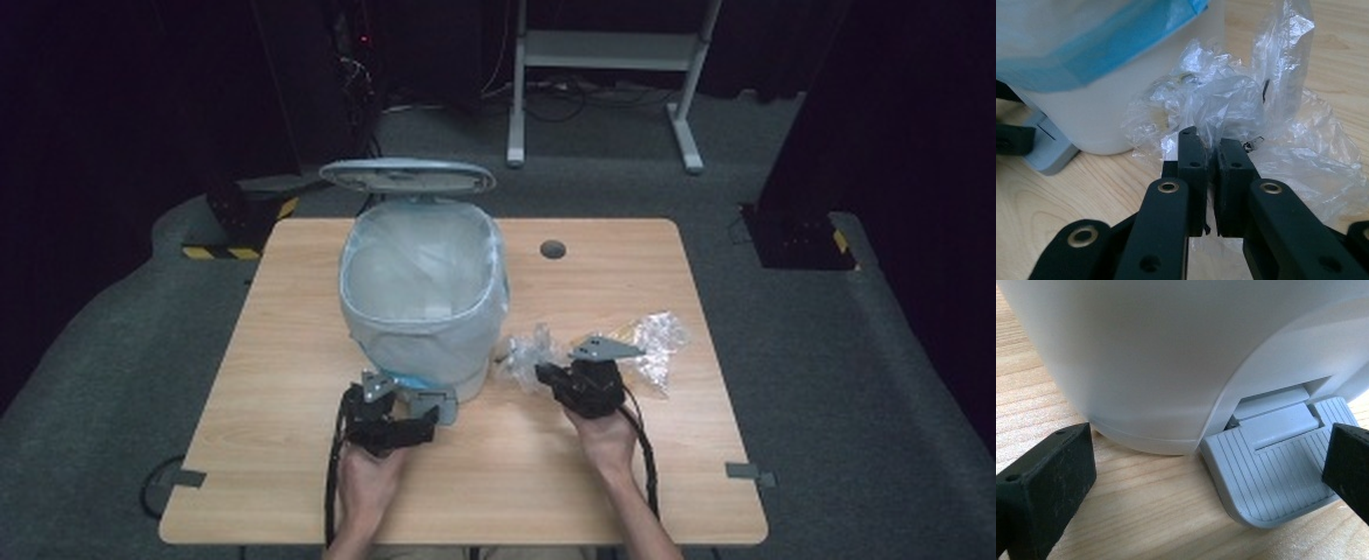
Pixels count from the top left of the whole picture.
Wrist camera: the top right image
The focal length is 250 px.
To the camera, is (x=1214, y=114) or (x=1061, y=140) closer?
(x=1214, y=114)

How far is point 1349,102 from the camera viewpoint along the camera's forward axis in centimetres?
19.7

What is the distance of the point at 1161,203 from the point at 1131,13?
10.4 cm

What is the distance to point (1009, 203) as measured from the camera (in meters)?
0.193

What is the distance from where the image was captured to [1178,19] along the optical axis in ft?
0.476

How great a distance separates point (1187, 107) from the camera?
123 millimetres

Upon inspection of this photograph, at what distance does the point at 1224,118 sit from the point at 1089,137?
0.108 metres

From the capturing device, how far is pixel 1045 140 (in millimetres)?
211

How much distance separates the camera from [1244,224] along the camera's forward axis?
8.0 centimetres

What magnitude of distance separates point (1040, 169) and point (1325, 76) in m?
0.248

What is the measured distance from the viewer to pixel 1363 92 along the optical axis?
0.201 meters

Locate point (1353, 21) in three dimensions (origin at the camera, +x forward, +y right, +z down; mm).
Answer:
(263, 180, -125)

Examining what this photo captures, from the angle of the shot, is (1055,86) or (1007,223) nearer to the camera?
(1055,86)

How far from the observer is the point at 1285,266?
0.171 feet

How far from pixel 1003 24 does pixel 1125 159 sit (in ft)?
0.390

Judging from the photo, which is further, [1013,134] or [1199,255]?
[1013,134]

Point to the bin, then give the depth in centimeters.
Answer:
[1113, 110], 16.6 centimeters

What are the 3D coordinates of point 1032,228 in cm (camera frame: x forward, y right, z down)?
(17.7, -10.5, 6.2)
